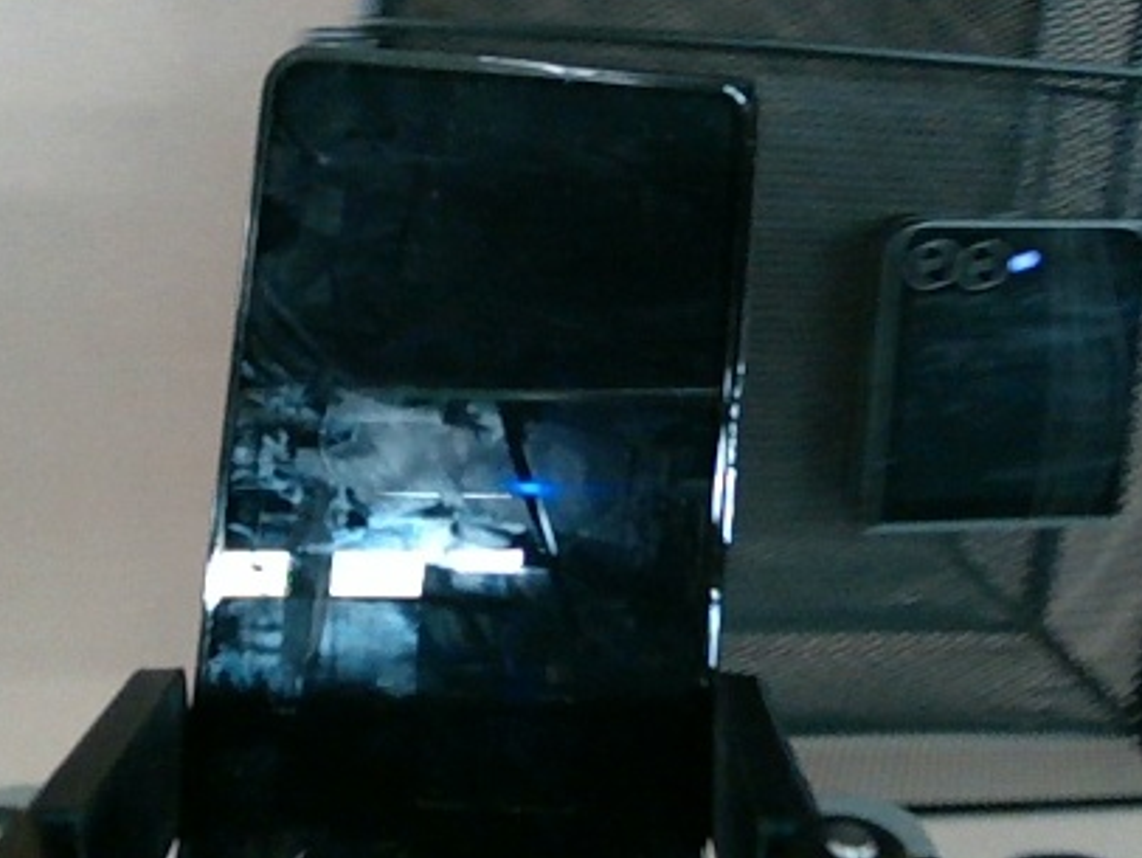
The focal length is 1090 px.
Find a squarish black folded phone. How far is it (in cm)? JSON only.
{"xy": [1008, 367], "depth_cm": 27.7}
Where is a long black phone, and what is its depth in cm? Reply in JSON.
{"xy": [479, 572], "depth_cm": 15.6}
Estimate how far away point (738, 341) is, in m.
0.162
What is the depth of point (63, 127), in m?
0.375
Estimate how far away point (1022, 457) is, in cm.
28.2
